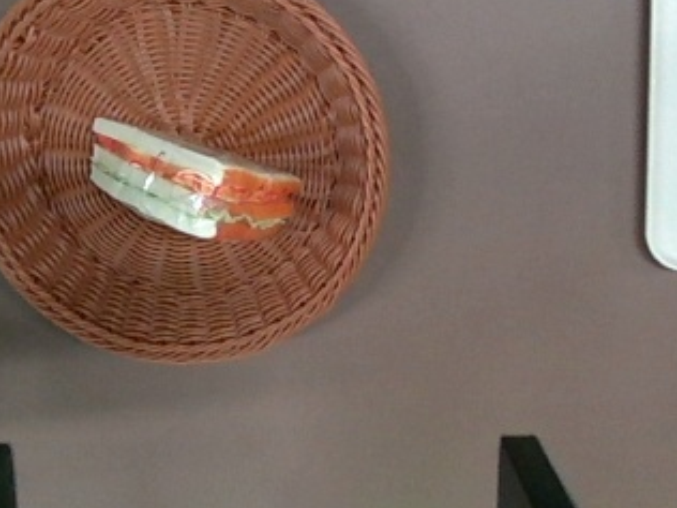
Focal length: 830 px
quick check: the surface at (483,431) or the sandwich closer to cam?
sandwich

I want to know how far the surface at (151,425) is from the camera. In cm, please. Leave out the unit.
70.5

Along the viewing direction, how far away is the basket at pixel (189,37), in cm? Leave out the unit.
58.2

